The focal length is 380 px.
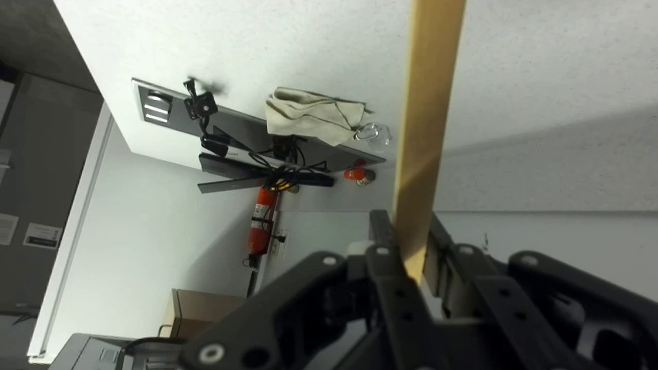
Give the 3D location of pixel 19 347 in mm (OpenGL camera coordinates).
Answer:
(-2844, -1478, -3455)

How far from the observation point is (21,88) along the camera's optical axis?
3648 millimetres

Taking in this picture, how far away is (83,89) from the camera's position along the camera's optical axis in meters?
3.820

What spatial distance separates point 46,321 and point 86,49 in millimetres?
1413

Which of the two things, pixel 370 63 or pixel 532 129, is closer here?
pixel 370 63

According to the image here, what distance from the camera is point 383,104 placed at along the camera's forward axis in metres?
0.525

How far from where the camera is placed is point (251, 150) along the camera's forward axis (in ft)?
3.292

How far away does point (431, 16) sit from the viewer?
108 mm

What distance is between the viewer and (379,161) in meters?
0.848

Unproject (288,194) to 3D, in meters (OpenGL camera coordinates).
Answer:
(-0.180, -0.037, -1.607)

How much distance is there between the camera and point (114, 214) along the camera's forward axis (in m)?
1.596

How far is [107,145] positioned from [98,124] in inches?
3.79

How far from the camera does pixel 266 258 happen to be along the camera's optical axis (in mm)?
1663

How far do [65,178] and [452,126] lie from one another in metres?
4.142

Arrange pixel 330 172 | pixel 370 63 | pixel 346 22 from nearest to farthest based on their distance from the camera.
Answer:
pixel 346 22 < pixel 370 63 < pixel 330 172

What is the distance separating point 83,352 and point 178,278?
0.725 meters

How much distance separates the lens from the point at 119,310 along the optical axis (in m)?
1.556

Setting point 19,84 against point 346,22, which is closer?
point 346,22

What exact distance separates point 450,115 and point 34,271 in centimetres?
429.9

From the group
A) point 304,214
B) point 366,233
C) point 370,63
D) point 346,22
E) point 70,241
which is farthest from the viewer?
point 70,241

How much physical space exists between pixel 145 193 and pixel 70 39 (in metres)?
1.992

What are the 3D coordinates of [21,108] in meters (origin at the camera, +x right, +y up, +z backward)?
(-2.961, 0.741, -3.626)

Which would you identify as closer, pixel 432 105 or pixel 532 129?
pixel 432 105
